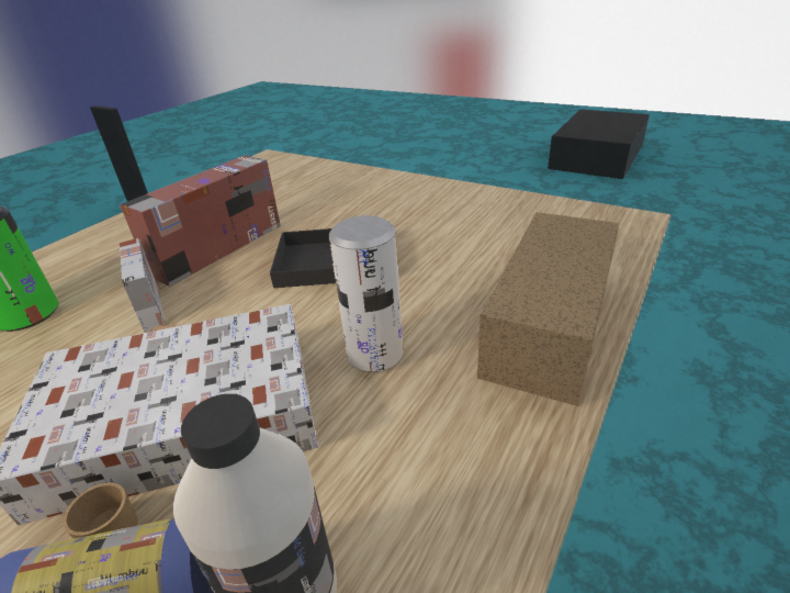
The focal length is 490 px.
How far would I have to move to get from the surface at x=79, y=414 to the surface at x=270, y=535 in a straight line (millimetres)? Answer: 228
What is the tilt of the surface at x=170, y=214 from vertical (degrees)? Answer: 0
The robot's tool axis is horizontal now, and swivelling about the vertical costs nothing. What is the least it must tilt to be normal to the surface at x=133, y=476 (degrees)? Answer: 0
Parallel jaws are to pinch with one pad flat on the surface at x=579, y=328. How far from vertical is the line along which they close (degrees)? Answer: 0
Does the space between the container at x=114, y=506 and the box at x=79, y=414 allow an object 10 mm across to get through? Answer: Nope
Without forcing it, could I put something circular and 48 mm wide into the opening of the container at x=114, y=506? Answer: Nope
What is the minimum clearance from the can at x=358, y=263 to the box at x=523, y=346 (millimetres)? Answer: 71
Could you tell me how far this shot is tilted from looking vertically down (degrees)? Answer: 55
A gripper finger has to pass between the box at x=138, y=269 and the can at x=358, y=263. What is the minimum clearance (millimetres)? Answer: 207
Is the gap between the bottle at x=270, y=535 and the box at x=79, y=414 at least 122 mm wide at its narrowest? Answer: Nope
